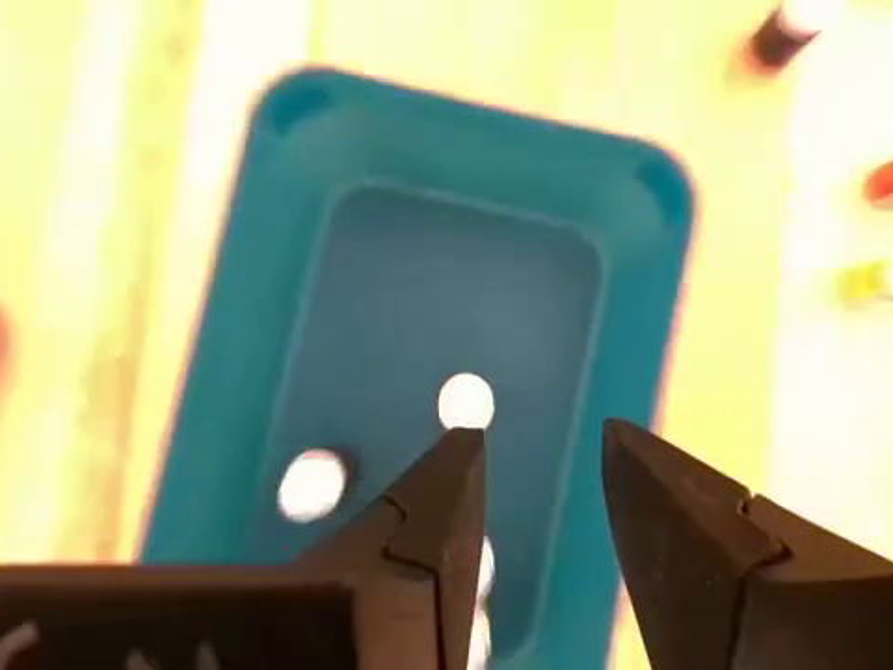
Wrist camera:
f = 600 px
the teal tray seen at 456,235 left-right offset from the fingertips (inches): 0.9 to the left
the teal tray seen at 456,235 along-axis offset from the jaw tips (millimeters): 129
